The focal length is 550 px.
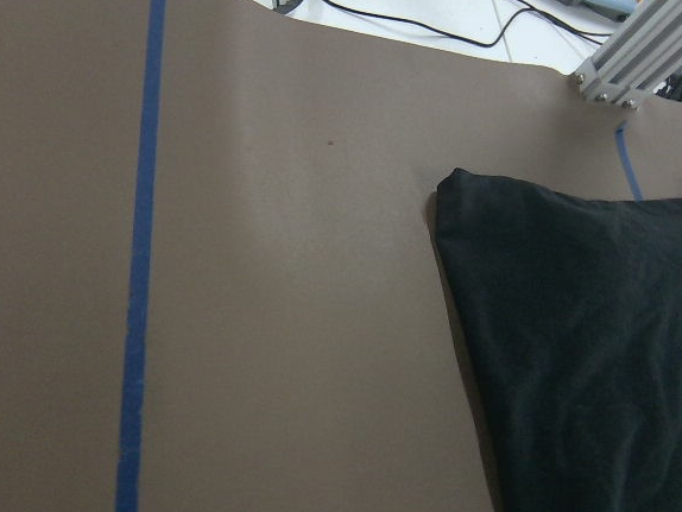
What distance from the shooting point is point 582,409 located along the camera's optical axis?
1.159 ft

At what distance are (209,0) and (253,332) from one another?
257mm

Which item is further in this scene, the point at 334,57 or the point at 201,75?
the point at 334,57

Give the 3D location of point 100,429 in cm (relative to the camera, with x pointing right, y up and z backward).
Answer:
(-11.6, -8.4, -26.7)

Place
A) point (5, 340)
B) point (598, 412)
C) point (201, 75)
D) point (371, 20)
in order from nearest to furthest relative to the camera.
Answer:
point (5, 340) → point (598, 412) → point (201, 75) → point (371, 20)

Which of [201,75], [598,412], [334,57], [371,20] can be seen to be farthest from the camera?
[371,20]

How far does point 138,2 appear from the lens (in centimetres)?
39.2

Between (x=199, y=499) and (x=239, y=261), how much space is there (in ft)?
0.429

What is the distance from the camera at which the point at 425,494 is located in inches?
11.86

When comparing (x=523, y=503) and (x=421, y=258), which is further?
(x=421, y=258)

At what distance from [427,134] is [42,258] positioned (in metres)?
0.278

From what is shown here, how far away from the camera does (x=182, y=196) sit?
336 millimetres

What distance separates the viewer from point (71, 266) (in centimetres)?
29.7

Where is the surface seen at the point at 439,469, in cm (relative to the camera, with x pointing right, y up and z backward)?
(5.5, -12.1, -31.0)

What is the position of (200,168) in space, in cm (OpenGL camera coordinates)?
(-8.8, 5.5, -34.9)

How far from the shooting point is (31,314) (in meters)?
0.280

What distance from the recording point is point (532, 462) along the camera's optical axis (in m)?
0.324

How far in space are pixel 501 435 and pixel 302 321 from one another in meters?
0.137

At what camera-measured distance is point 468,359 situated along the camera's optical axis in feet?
1.142

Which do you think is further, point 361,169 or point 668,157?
point 668,157

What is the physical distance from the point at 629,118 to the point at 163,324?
46.2cm

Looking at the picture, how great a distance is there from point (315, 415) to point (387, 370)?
5.3cm

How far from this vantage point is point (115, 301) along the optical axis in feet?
0.972
